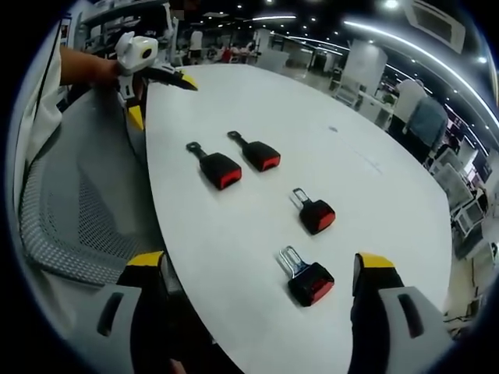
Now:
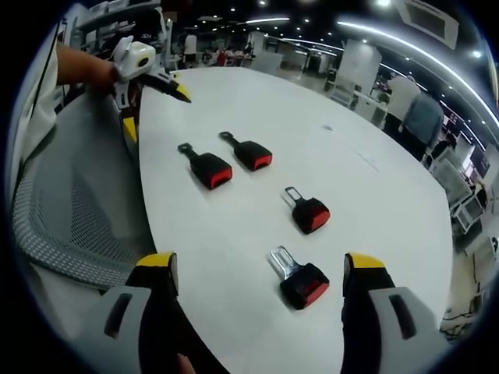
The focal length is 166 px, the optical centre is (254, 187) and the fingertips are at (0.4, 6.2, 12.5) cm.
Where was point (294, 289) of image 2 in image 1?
[301, 286]
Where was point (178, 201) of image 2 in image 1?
[188, 201]
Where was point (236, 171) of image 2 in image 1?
[245, 171]
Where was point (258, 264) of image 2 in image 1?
[266, 263]
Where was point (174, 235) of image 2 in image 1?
[183, 235]
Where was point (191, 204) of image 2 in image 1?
[201, 204]
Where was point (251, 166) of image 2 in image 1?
[259, 167]
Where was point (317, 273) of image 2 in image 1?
[323, 272]
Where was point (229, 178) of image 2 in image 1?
[238, 178]
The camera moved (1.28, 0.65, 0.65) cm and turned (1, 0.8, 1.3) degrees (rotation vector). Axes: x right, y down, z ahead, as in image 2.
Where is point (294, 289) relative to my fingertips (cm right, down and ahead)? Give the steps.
Same point in image 1: (301, 286)
Lens distortion: too large to triangulate
Estimated depth ≈ 17.4 cm
Right of the camera ≈ 5.0 cm
Down from the camera ≈ 12.7 cm
Offset = (right, down, depth) - fingertips = (5.0, 12.7, 17.4) - (0.4, 6.2, 12.5) = (4.6, 6.5, 4.9) cm
Between the fingers? no
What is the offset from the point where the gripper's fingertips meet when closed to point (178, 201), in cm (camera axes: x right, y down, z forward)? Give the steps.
Same point in image 1: (188, 201)
Lens distortion: small
With the camera's turn undone = (188, 201) rotated by (-1, -0.8, -1.3) degrees = (186, 206)
Shift in x = 186 - 178 = 8 px, too small to triangulate
Estimated depth ≈ 27.0 cm
Right of the camera ≈ -13.2 cm
Down from the camera ≈ 2.5 cm
Offset = (right, down, depth) - fingertips = (-13.2, 2.5, 27.0) - (0.4, 6.2, 12.5) = (-13.6, -3.7, 14.5) cm
Between the fingers? no
